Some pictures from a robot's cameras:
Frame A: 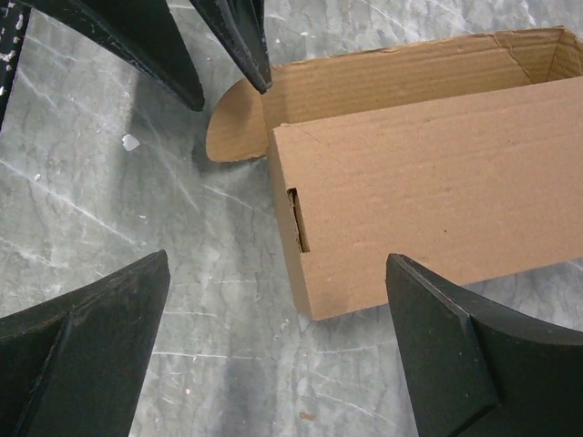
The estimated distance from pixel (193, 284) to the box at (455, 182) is 15.0 cm.
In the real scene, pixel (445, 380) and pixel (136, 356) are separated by 8.8 cm, point to point.
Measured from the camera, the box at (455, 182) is 19.0 cm away.
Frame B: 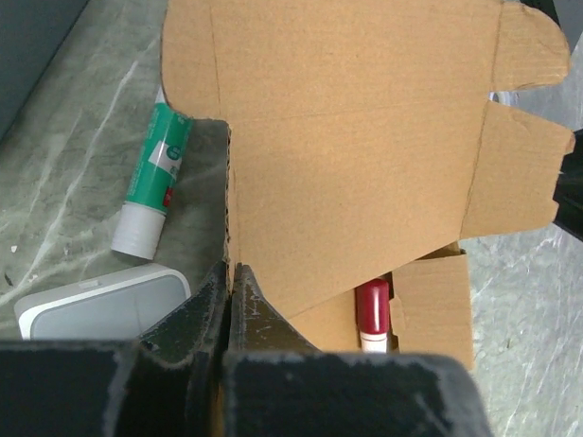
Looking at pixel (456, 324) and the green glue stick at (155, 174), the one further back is pixel (456, 324).
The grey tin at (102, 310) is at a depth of 16.0 cm.
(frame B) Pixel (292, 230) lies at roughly 17.4 cm from the camera.
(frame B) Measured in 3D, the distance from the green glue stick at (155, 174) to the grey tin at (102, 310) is 6.2 cm.
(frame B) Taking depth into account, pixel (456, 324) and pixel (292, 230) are 17.2 cm apart.
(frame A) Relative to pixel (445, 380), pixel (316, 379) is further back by 13.3 cm.
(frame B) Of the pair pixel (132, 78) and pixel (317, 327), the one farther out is pixel (317, 327).
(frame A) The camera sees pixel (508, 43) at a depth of 22.6 cm.
